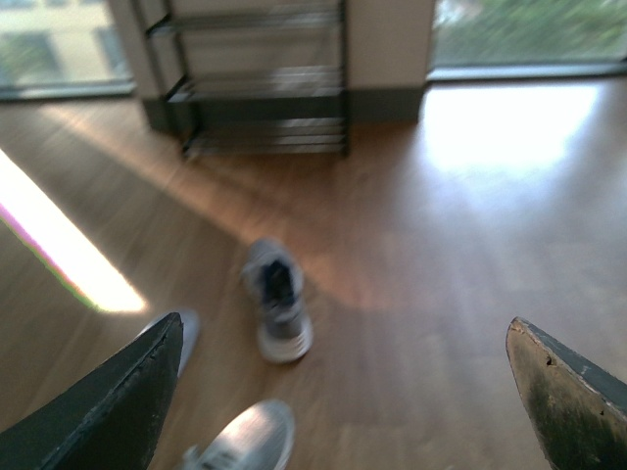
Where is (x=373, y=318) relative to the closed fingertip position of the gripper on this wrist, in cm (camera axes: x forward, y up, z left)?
(61.1, -12.2, -10.1)

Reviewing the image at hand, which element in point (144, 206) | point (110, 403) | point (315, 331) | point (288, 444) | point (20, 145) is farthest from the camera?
point (20, 145)

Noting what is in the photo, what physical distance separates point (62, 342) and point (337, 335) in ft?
1.647

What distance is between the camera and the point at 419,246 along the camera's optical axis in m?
0.849

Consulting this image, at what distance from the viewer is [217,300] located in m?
0.759

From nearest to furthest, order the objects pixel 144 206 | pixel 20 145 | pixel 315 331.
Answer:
1. pixel 315 331
2. pixel 144 206
3. pixel 20 145

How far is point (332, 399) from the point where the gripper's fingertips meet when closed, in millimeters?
549

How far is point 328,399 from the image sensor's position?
1.972ft

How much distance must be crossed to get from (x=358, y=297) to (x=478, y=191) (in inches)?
18.81

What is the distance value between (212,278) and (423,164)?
0.675 metres

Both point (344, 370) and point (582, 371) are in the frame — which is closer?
point (582, 371)

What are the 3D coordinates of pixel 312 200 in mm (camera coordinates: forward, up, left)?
(1001, 101, 5)

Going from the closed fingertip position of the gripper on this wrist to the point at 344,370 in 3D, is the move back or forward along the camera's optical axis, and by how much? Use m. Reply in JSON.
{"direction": "forward", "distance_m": 0.536}

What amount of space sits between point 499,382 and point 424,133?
2.866ft

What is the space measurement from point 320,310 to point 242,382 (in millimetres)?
190

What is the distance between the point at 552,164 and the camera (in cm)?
108.2

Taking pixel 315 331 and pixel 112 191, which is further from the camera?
pixel 112 191

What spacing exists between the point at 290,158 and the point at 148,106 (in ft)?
1.906

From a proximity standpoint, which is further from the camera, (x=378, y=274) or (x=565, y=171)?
(x=565, y=171)

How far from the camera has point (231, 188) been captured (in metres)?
1.065

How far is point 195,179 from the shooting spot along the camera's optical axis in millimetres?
1111

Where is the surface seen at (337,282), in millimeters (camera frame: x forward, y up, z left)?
(781, -85, -47)

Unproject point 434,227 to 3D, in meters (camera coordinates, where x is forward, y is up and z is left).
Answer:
(0.894, 0.028, -0.276)

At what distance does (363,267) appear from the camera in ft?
2.650

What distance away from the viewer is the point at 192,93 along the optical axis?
4.286 feet

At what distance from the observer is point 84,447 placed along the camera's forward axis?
62 mm

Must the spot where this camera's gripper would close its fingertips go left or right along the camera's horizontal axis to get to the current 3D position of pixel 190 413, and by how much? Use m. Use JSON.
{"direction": "left", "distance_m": 0.197}
